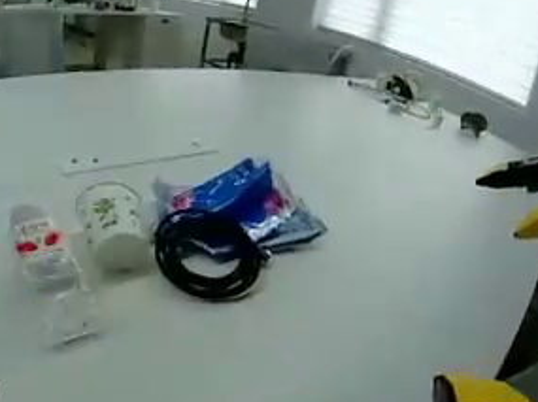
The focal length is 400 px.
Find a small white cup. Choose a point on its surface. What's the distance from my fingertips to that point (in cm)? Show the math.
Where the fingertips would meet: at (207, 363), depth: about 12.4 cm
Small white cup: at (110, 204), depth: about 40.2 cm
Forward = object depth - fingertip depth = 40.2 - 12.4 = 27.8 cm
Right of the fingertips: about -10.5 cm
Down from the fingertips: about -5.5 cm
Total distance = sqrt(forward^2 + right^2 + down^2) = sqrt(27.8^2 + (-10.5)^2 + (-5.5)^2) = 30.2 cm
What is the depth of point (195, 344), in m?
0.341
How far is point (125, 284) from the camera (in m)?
0.390
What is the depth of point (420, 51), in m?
2.246
